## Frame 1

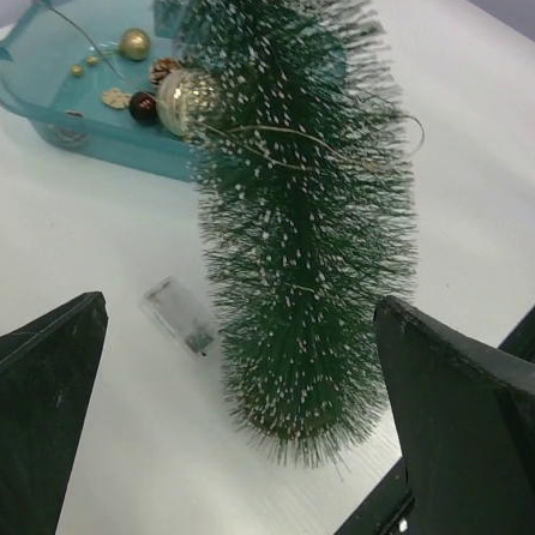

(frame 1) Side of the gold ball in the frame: left.
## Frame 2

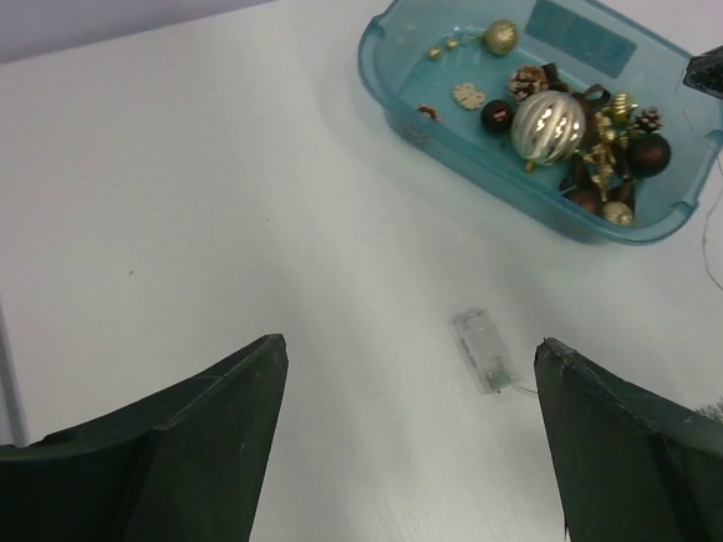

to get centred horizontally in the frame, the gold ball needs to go left.
